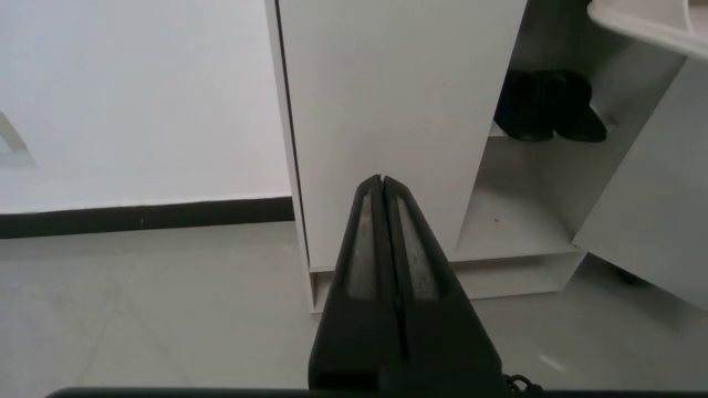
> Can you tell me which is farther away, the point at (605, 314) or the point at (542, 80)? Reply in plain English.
Of the point at (605, 314) and the point at (542, 80), the more remote from the camera is the point at (605, 314).
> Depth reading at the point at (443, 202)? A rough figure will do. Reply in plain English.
Seen from the camera, the point at (443, 202) lies at a depth of 484mm.
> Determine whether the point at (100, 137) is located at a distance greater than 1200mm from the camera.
No.
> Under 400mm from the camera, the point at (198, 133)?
No.
